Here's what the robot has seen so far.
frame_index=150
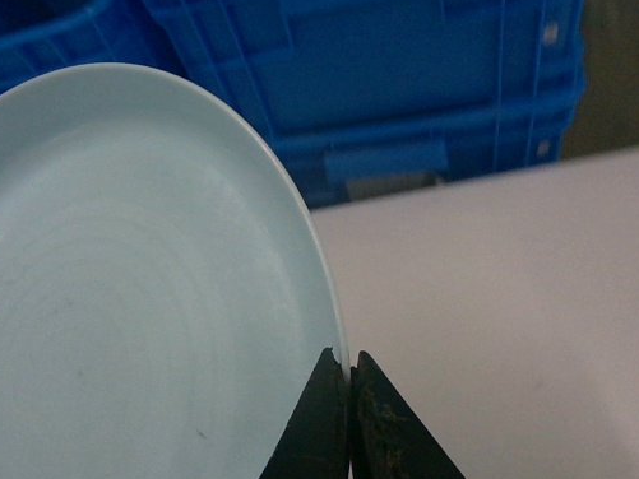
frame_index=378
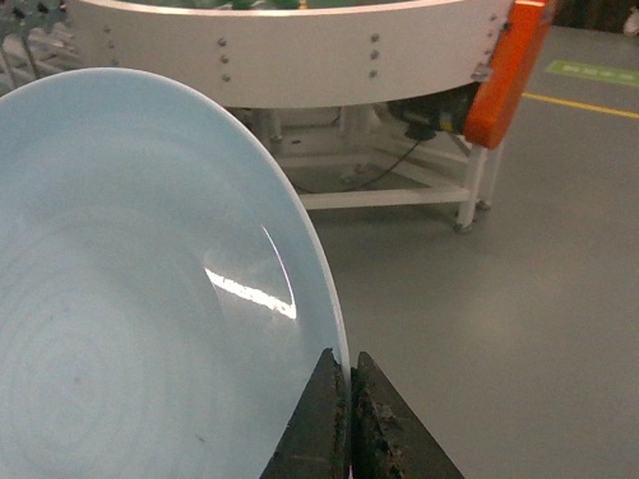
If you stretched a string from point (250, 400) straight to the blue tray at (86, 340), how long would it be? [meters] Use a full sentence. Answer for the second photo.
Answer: The straight-line distance between point (250, 400) and the blue tray at (86, 340) is 0.056 metres.
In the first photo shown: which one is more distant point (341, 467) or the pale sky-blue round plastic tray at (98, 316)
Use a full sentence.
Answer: Out of point (341, 467) and the pale sky-blue round plastic tray at (98, 316), the one further from the camera is the pale sky-blue round plastic tray at (98, 316).
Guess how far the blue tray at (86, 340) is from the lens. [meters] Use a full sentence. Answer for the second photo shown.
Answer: The blue tray at (86, 340) appears at a camera distance of 0.141 metres.
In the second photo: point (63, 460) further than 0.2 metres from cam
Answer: no
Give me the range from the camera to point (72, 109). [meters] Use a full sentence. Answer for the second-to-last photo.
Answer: In camera coordinates, point (72, 109) has a depth of 0.147 metres.
